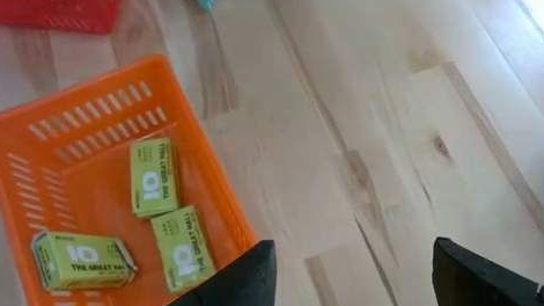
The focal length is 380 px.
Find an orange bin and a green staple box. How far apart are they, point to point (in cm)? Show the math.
Orange bin: pixel (57, 140), depth ≈ 24.7 cm
Green staple box: pixel (152, 153), depth ≈ 25.8 cm
Offset across the image ≈ 5.9 cm
Depth offset = 25.8 - 24.7 = 1.1 cm
Total distance = sqrt(offset across the image^2 + depth offset^2) = sqrt(5.9^2 + 1.1^2) = 6.0 cm
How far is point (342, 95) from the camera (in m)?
0.301
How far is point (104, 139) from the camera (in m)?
0.266
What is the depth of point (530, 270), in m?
0.259
